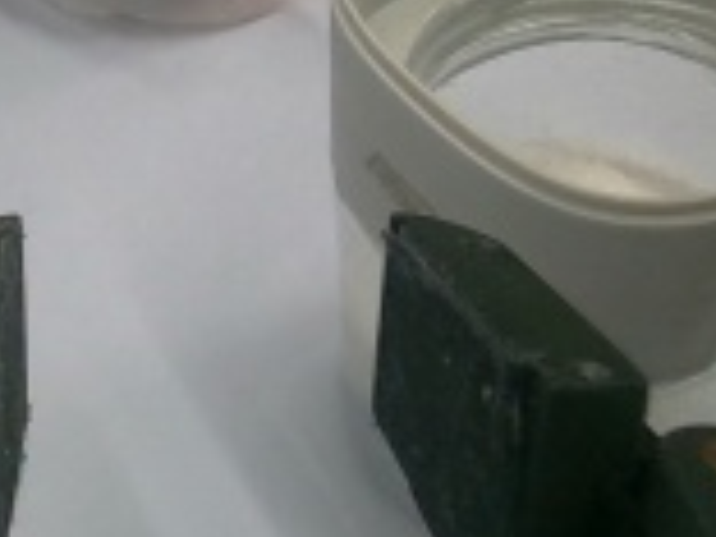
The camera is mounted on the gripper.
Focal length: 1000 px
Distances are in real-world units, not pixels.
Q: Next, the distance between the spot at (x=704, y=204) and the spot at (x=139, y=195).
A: 170 millimeters
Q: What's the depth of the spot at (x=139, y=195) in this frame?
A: 261 millimeters
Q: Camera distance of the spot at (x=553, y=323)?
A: 86 millimeters
